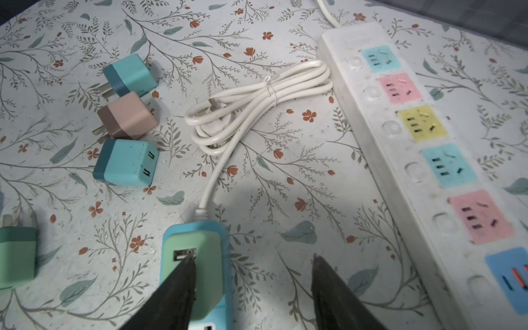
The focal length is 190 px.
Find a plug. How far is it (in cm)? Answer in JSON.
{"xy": [129, 76], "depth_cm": 21.8}
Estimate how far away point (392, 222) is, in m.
0.17
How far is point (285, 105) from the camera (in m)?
0.23
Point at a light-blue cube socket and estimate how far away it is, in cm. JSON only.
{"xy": [125, 166], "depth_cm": 17.5}
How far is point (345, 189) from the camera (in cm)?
18.8
